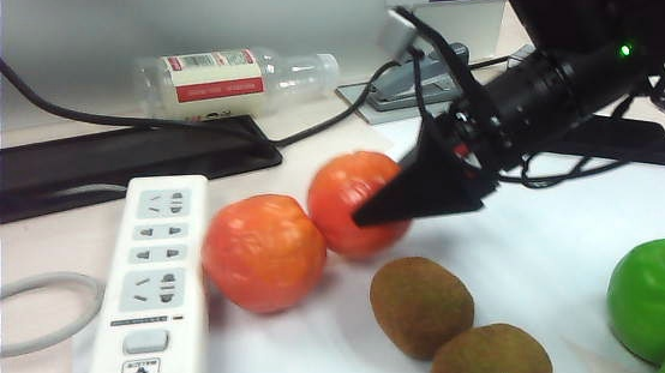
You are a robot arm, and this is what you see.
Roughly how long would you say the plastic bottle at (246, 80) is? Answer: 20 cm
